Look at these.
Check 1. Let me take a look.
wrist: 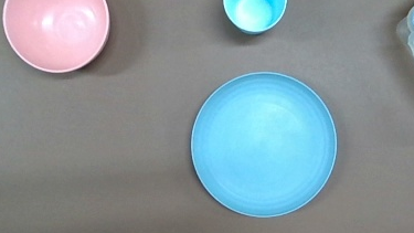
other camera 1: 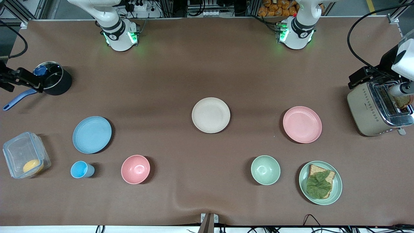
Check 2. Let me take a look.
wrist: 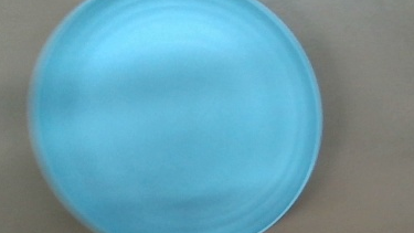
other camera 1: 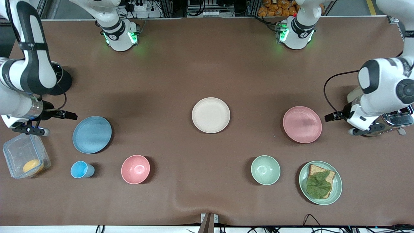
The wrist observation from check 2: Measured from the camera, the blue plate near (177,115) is 307 millimetres away.
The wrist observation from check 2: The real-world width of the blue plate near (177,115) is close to 205 millimetres.
